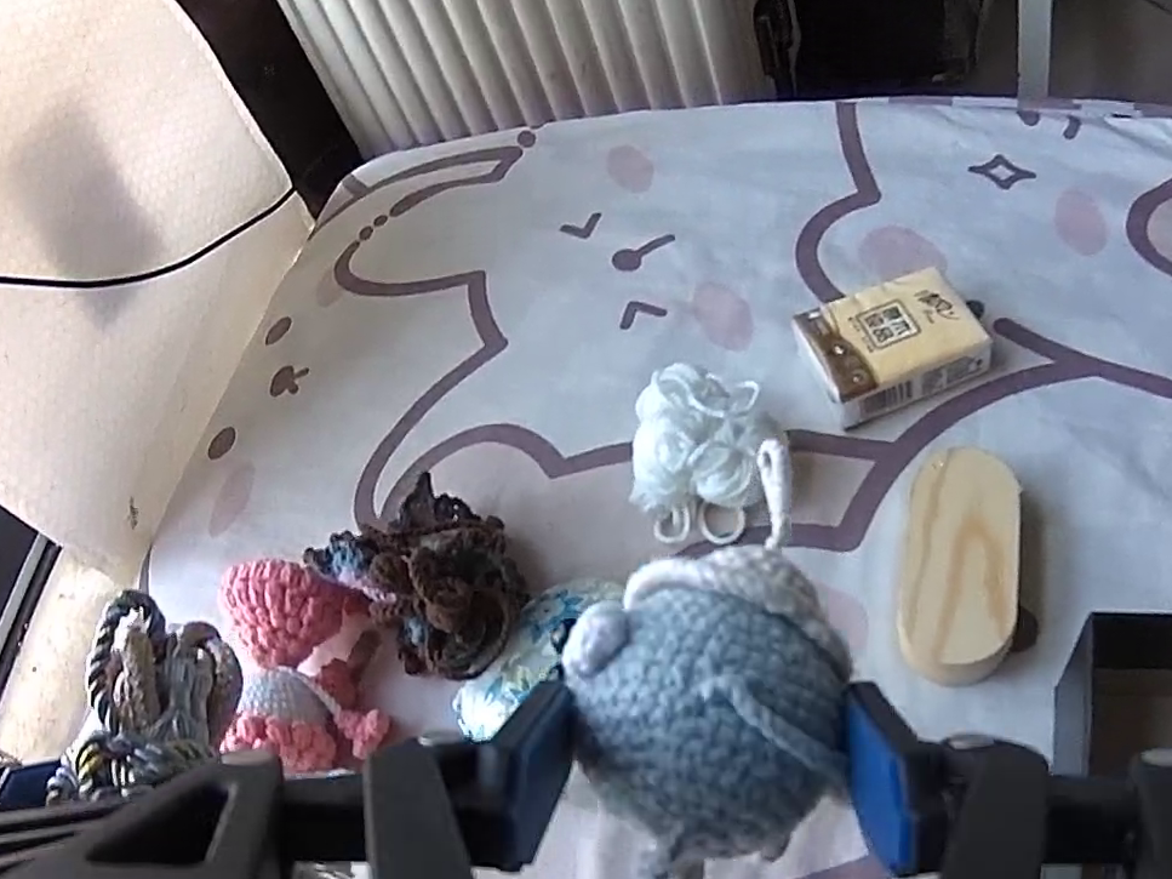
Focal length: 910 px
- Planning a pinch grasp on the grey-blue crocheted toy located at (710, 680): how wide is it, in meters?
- approx. 0.042 meters
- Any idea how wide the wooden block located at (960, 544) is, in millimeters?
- approx. 44 millimeters
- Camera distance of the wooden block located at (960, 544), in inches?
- approx. 13.1 inches
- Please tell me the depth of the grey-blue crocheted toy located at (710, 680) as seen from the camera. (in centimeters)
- approx. 12.7 centimeters
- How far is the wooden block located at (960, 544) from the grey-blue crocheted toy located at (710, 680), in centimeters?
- approx. 22.6 centimeters
